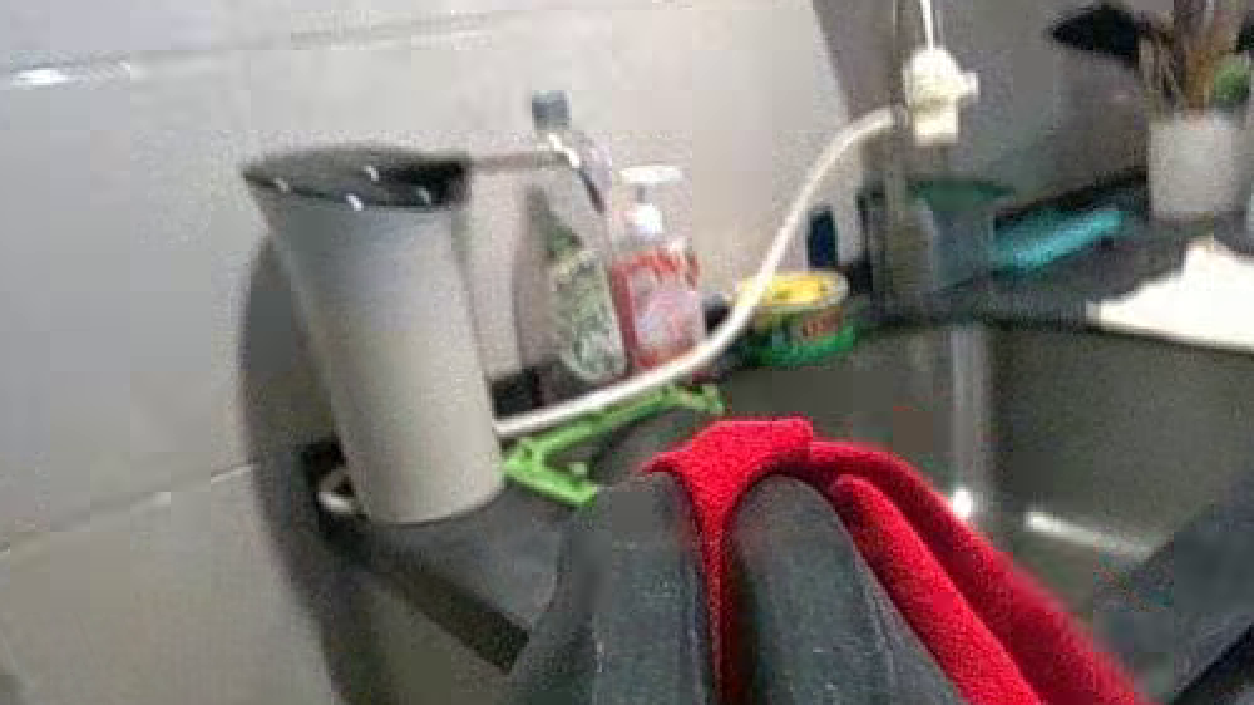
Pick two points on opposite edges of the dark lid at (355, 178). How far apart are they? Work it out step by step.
True size ≈ 14.1 cm
Edge pixels: (244, 178), (467, 178)
Apparent size = 467 - 244 = 223 px
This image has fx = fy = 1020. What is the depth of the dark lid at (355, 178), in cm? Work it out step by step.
Distance from the camera = focal length * true size / apparent size = 1020 * 14.1 / 223 = 64.5 cm
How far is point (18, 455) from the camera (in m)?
0.654
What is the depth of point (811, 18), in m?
0.994
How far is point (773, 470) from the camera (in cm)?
9.6
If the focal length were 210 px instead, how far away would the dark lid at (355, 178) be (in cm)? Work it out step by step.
Distance from the camera = focal length * true size / apparent size = 210 * 14.1 / 223 = 13.3 cm
